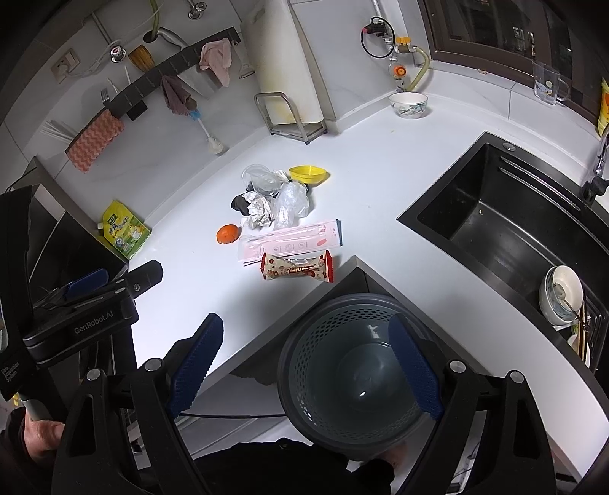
The camera is separated from the orange peel near (228, 233) by 45.5 centimetres.
The depth gap between the grey perforated bin near (353, 372) and the farther point at (186, 189) is 16.4 centimetres.
Between the yellow dish near (308, 174) and the pink flat package near (291, 239), the greater distance from the camera belongs to the yellow dish.
From where the picture was taken, the point at (329, 112) is about 55.5 centimetres away.
Along the camera's viewing axis, the black sink near (495, 213) is 50.0 centimetres out.
The 3D distance between the black sink near (495, 213) and the red-and-cream snack wrapper near (297, 268) comes to 59.7 centimetres.
Taking the red-and-cream snack wrapper near (297, 268) as the reference, the point at (447, 130) is farther away by 11.9 centimetres.
